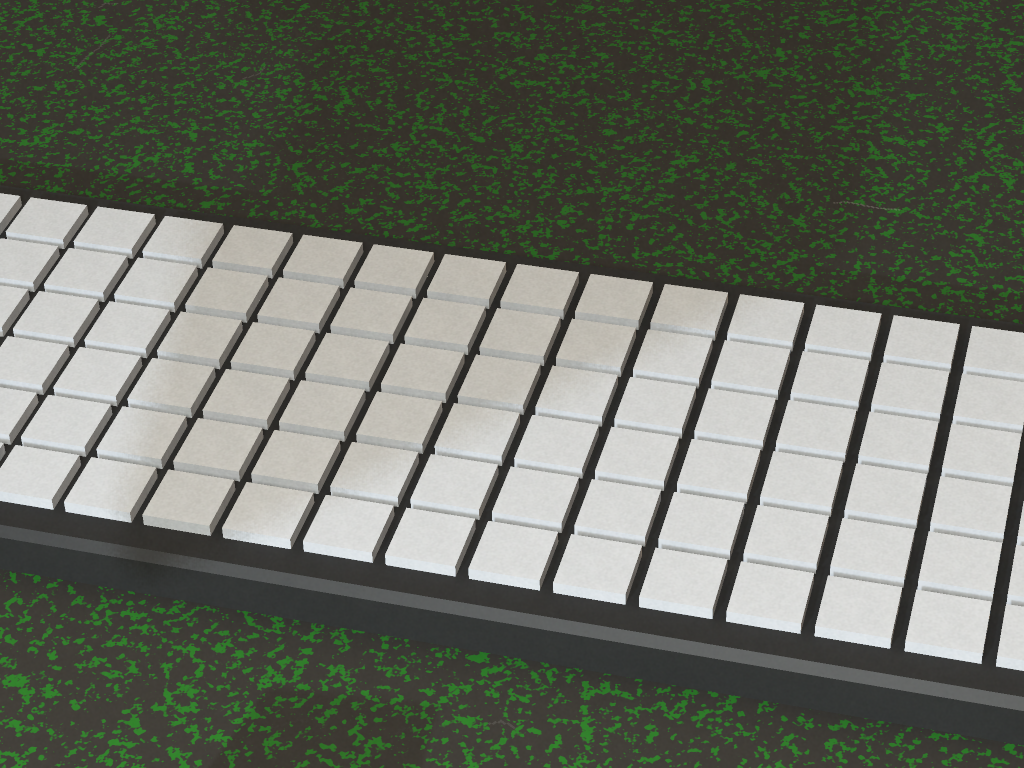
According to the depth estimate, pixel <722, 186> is 27 in from the camera.
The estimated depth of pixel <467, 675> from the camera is 21 in.
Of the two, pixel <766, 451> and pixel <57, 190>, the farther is pixel <57, 190>.
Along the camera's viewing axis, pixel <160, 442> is 23 in out.
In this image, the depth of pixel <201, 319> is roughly 24 in.
